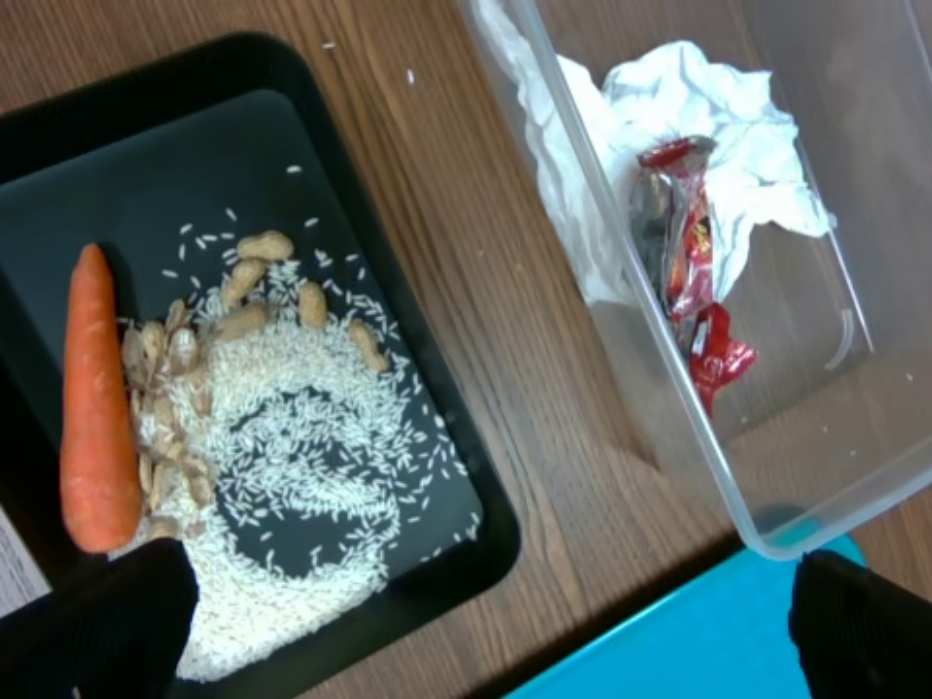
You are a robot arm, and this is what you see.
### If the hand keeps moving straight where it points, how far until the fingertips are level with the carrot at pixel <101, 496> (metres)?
0.142 m ahead.

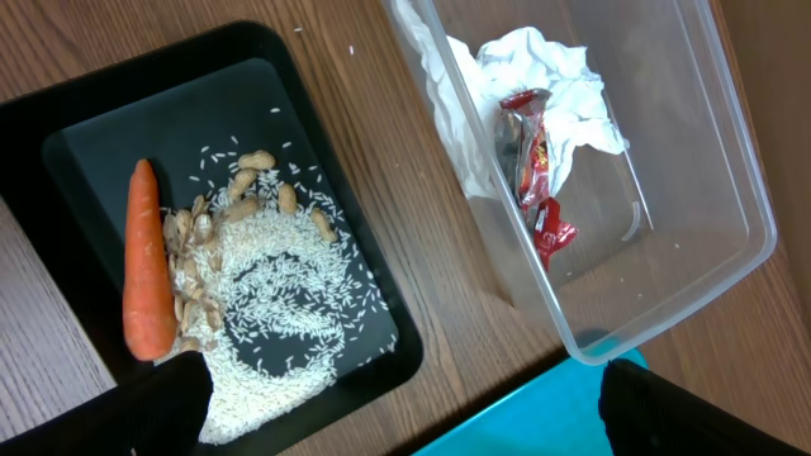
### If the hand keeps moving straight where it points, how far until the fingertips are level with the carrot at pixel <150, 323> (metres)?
0.143 m ahead.

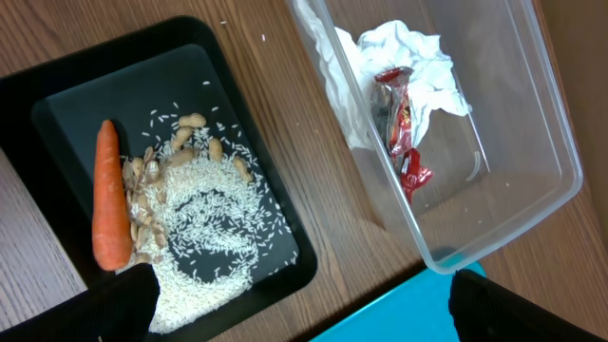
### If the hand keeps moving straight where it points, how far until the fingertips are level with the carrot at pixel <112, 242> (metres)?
0.143 m ahead.

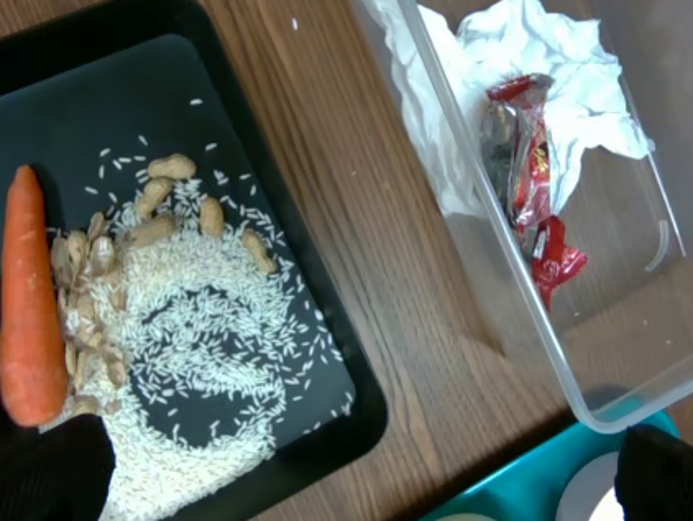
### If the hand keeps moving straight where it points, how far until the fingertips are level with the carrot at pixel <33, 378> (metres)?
0.143 m ahead.

